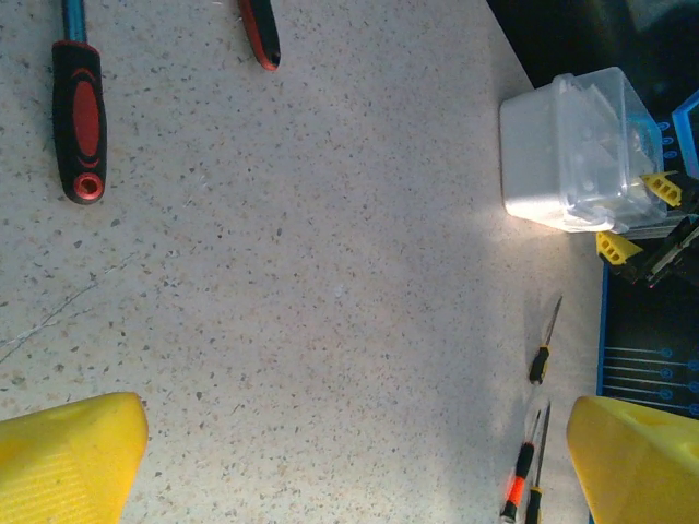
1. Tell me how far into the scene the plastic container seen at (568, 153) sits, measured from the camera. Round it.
46 centimetres
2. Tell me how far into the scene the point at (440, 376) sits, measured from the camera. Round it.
39 centimetres
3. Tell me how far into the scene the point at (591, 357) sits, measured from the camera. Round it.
72 centimetres
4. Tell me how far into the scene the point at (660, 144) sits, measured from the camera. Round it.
57 centimetres
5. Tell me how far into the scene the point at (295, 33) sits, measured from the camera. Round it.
28 centimetres
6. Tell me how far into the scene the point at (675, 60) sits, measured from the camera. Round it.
54 centimetres
